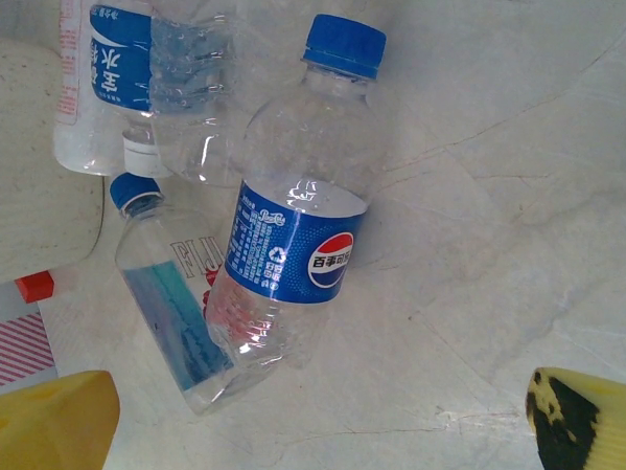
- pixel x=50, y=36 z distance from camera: 38.7 cm.
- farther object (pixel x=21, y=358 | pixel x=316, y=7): Pixel x=21, y=358.
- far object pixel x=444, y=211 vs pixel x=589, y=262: Pixel x=444, y=211.
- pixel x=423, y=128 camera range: 17.4 cm.
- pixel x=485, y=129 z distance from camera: 15.9 cm.
